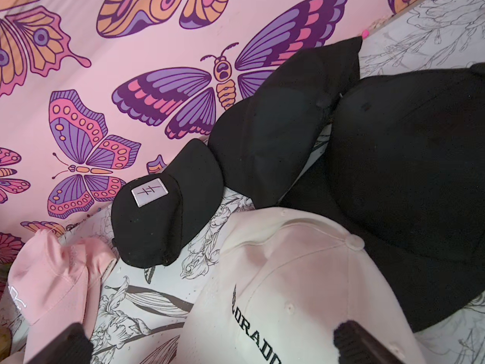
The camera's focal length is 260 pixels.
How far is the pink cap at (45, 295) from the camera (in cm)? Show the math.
Actual size ≈ 14.2 cm
Opposite edges: (8, 284), (97, 312)
Apparent size = √((97 − 8)² + (312 − 284)²) = 93 px
Distance from the camera = focal length × actual size ÷ apparent size = 260 × 14.2 ÷ 93 = 39.7 cm
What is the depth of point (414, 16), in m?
0.345
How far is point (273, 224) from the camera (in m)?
0.267
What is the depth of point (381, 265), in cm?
22.0
